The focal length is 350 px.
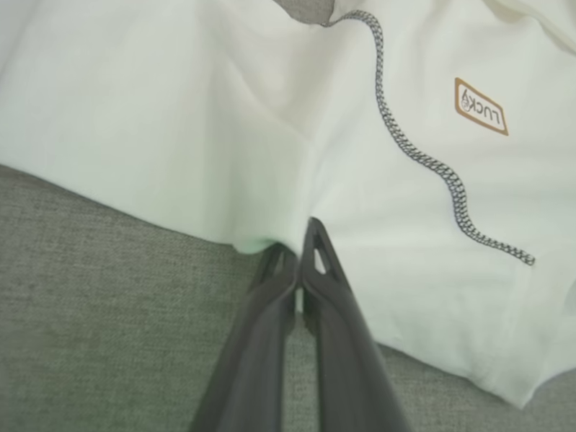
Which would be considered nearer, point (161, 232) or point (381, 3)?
point (161, 232)

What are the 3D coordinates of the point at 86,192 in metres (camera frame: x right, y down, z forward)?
(-0.070, -0.008, 0.121)

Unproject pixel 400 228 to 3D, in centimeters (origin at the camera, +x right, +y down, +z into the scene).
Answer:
(4.7, 0.5, 14.8)

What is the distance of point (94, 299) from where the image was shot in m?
0.111

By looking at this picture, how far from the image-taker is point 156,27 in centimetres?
14.8

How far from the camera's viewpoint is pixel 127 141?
13.3 centimetres

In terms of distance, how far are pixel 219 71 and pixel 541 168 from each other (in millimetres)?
176

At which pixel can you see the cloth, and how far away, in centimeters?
[474,174], 17.0 centimeters

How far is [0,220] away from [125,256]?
4.1 centimetres

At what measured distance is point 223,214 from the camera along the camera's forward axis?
0.131 meters

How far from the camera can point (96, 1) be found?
0.465ft

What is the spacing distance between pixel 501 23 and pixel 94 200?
270 millimetres

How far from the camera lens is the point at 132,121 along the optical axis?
0.136m

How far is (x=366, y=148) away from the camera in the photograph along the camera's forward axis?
0.149m

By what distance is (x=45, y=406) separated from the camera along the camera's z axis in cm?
9.9

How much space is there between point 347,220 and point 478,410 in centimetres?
8.8

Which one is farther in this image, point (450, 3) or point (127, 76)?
point (450, 3)

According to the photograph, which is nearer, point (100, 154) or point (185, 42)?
point (100, 154)
